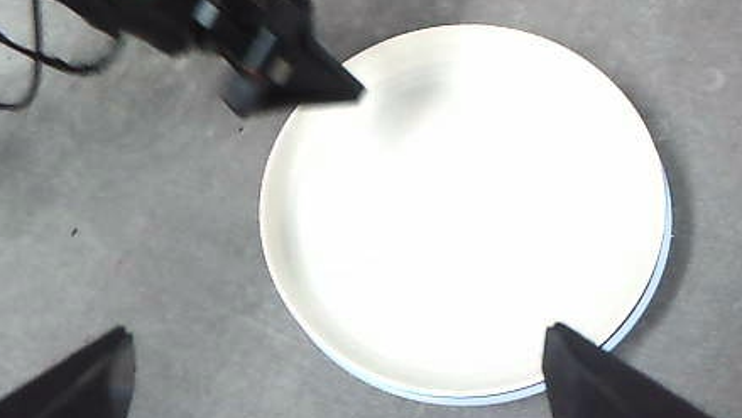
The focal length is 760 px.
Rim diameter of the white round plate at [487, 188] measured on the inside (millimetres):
197
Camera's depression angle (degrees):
60
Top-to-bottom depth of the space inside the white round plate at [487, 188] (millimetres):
22
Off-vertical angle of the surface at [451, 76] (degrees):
65
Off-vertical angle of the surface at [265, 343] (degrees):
90
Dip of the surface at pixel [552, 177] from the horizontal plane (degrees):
6
